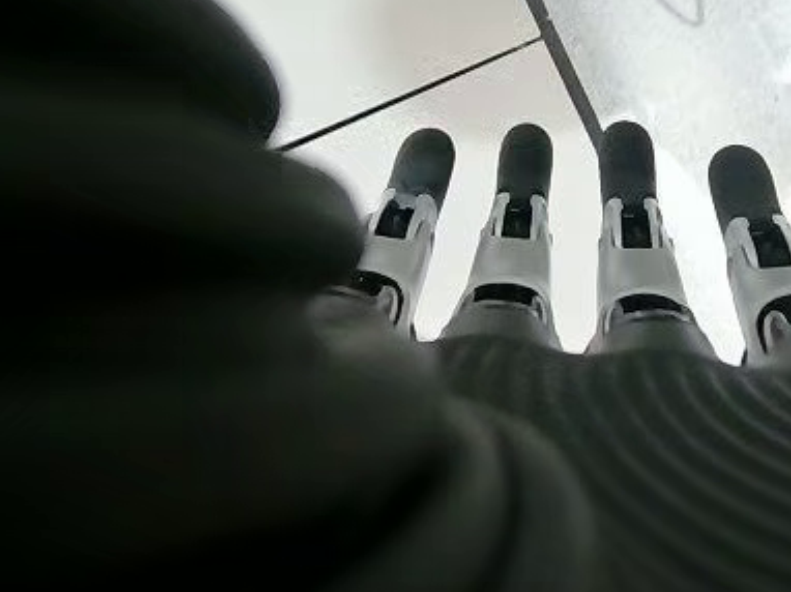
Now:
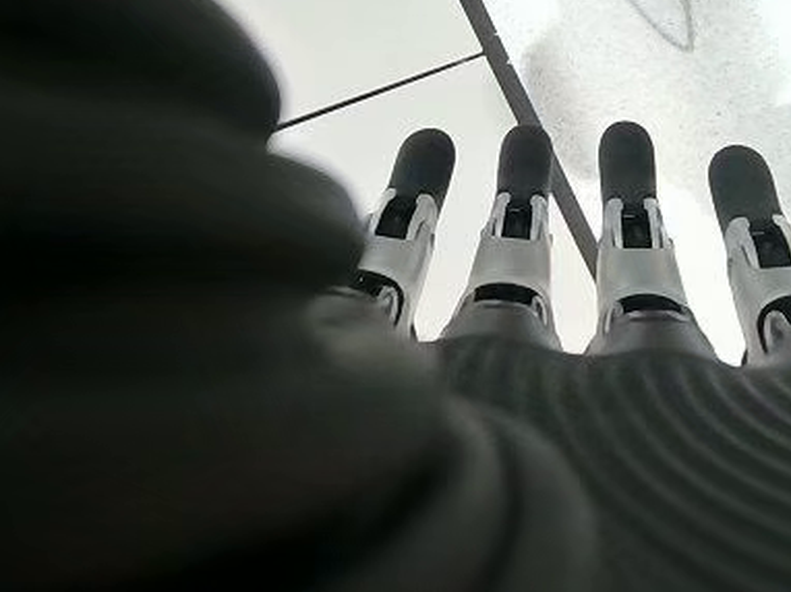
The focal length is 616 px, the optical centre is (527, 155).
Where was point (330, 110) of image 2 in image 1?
[408, 99]
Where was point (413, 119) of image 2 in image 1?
[481, 106]
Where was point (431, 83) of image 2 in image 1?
[496, 70]
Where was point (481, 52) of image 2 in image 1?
[538, 37]
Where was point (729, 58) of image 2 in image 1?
[789, 42]
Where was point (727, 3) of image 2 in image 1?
out of view
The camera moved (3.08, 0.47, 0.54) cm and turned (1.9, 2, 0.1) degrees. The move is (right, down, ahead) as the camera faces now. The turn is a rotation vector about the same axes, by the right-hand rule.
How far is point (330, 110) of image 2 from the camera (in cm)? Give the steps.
Same point in image 1: (408, 99)
Lens distortion: small
Corrected for the turn = (408, 99) rotated by (-1.9, -2, -0.1) degrees = (386, 119)
Shift in x = 386 - 330 = 56 px
Pixels from centre = 386 - 527 = -141 px
Depth = (focal length * move right - pixels from centre * move ahead) / shift = (616 * 3.08 - (-141) * 0.54) / 56 = (1897.28 - (-76.14)) / 56 = 1973.42 / 56 = 35.2 cm
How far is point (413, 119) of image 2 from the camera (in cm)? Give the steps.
Same point in image 1: (481, 106)
Lens distortion: small
Corrected for the turn = (481, 106) rotated by (-1.9, -2, -0.1) degrees = (459, 126)
Shift in x = 459 - 413 = 46 px
Pixels from centre = 459 - 527 = -68 px
Depth = (focal length * move right - pixels from centre * move ahead) / shift = (616 * 3.08 - (-68) * 0.54) / 46 = (1897.28 - (-36.72)) / 46 = 1934 / 46 = 42.0 cm
